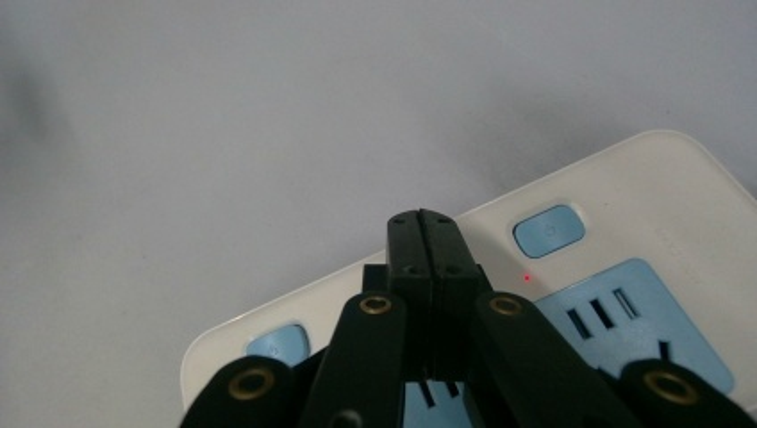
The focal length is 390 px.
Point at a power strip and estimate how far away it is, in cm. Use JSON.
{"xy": [638, 218], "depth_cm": 10.4}
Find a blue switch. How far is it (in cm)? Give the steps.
Pixel: (550, 230)
Edges: (518, 245), (578, 218)
Apparent size = √((578 - 518)² + (245 - 218)²) = 66 px
Real size ≈ 1.8 cm
Distance from the camera = focal length × real size / apparent size = 390 × 1.8 / 66 = 10.6 cm
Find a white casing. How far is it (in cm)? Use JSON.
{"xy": [666, 209], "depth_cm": 10.3}
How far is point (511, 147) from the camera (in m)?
0.151
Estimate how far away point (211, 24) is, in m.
0.222
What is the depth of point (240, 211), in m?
0.168
